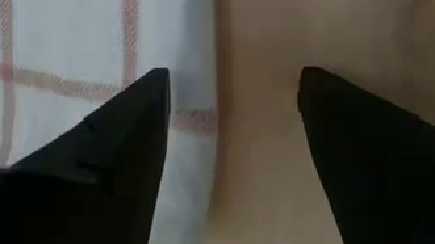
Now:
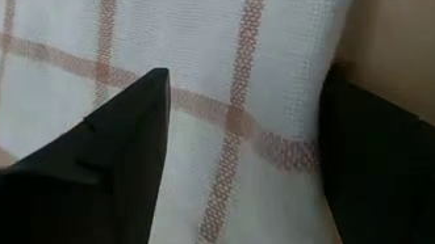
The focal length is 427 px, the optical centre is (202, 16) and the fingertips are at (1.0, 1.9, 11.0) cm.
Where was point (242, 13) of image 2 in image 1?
[121, 10]
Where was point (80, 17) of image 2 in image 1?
out of view
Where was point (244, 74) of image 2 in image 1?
[131, 60]
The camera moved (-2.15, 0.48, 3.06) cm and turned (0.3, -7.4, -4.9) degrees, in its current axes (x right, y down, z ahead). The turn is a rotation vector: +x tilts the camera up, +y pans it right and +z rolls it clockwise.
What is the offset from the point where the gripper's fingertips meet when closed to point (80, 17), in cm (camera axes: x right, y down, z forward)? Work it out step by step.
Same point in image 1: out of view, so can't triangulate
Depth ≈ 14.7 cm
Right of the camera = (x − centre x) × depth / focal length = (80 − 202) × 14.7 / 427 = -4.2 cm
Down from the camera = (y − centre y) × depth / focal length = (17 − 16) × 14.7 / 427 = 0.0 cm
Offset = (right, down, depth) − fingertips = (-4.2, 0.0, 14.7) − (1.0, 1.9, 11.0) = (-5.2, -1.9, 3.7) cm
Between the fingers? no
